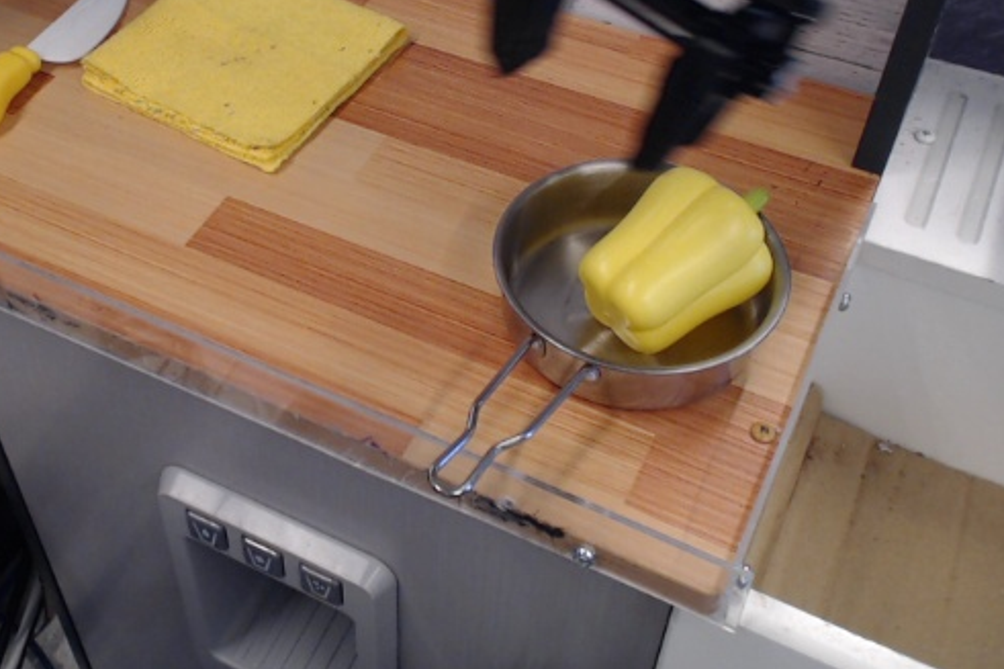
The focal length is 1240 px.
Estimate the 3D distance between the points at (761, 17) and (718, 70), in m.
0.019
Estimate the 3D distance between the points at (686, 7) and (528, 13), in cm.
5.1
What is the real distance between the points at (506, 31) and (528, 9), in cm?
0.9
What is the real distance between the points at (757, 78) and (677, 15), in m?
0.028
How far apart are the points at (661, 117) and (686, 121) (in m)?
0.008
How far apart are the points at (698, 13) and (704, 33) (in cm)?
1.4
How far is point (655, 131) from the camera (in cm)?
35.2
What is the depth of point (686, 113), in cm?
34.0
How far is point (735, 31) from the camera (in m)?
0.329
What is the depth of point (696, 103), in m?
0.336
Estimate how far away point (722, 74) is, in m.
0.328
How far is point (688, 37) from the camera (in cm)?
33.0
